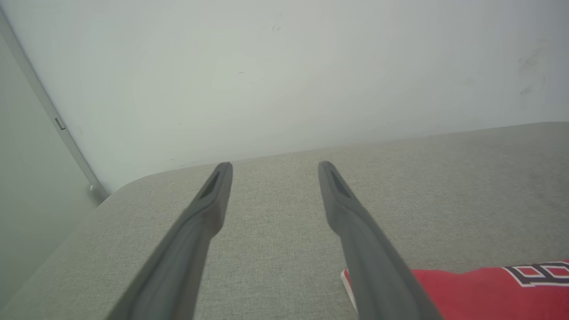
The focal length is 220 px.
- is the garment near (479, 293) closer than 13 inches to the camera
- Yep.
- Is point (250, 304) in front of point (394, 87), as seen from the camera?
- Yep.
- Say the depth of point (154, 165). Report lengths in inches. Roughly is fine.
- Approx. 28 inches.
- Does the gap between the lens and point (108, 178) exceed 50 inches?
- Nope.
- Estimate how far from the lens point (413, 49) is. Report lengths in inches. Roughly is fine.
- Approx. 22 inches.
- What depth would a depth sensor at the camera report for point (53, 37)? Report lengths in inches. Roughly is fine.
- Approx. 20 inches.
